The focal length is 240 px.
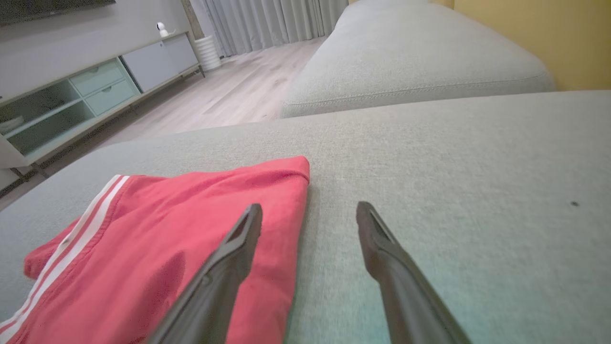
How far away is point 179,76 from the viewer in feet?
7.966

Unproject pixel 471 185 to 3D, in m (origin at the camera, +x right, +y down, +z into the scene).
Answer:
(0.122, -0.004, 0.171)

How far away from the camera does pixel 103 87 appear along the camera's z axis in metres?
1.745

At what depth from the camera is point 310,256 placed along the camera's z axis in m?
0.157

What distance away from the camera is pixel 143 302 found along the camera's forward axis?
12.9 centimetres

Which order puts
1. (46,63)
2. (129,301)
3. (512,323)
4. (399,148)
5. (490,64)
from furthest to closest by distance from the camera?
1. (46,63)
2. (490,64)
3. (399,148)
4. (129,301)
5. (512,323)

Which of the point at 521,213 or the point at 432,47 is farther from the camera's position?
the point at 432,47

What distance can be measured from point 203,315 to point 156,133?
191.9 cm

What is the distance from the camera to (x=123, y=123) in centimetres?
204.1

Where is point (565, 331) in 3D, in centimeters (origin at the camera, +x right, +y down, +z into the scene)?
(11.9, 6.5, 10.0)

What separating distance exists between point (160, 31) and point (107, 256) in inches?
124.56

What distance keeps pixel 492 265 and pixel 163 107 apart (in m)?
2.586

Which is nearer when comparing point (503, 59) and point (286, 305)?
point (286, 305)

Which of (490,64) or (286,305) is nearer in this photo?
(286,305)

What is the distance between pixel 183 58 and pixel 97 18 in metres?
0.744

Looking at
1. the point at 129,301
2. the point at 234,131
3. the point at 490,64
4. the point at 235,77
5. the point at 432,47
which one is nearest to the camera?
the point at 129,301

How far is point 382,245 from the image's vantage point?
0.084 m

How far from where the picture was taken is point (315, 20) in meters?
3.053

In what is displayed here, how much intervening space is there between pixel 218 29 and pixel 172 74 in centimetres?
164.1

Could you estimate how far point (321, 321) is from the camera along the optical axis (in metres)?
0.128

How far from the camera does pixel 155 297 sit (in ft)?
0.428

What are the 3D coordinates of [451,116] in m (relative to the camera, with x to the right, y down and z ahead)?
(0.161, -0.083, 0.259)

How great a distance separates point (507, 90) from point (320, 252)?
1.589 feet
